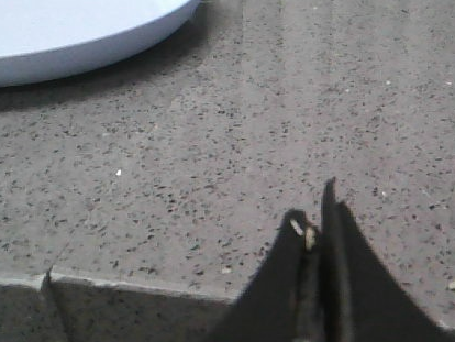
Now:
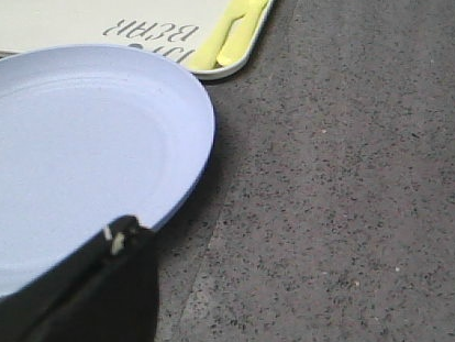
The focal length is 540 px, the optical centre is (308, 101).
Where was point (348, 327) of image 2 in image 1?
[339, 115]
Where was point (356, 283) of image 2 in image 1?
[346, 91]
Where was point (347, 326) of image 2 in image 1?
[337, 114]
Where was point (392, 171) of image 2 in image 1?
[382, 30]
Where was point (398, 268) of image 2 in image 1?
[389, 82]
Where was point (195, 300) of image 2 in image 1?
[182, 100]
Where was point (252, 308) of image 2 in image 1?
[240, 104]
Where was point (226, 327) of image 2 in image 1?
[214, 114]
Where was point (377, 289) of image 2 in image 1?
[367, 94]
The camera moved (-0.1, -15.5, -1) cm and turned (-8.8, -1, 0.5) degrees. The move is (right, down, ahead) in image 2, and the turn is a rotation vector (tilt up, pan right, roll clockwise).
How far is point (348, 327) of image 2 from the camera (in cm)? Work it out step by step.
In image 1: (339, 115)
Lens distortion: small
Corrected for the turn = (339, 115) rotated by (8.8, 1, -0.5) degrees = (349, 31)
Parallax in y = 31 - 327 = -296 px
Pixels from centre = 31 - 101 = -70 px
Depth = (focal length * move down - pixels from centre * move ahead) / parallax = (540 * (-15.5) - (-70) * (-1)) / (-296) = (-8370 - 70) / (-296) = -8440 / (-296) = 28.5 cm
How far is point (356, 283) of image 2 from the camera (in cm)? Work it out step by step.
In image 1: (346, 91)
Lens distortion: small
Corrected for the turn = (346, 91) rotated by (8.8, 1, -0.5) degrees = (356, 7)
Parallax in y = 7 - 283 = -276 px
Pixels from centre = 7 - 101 = -94 px
Depth = (focal length * move down - pixels from centre * move ahead) / parallax = (540 * (-15.5) - (-94) * (-1)) / (-276) = (-8370 - 94) / (-276) = -8464 / (-276) = 30.7 cm
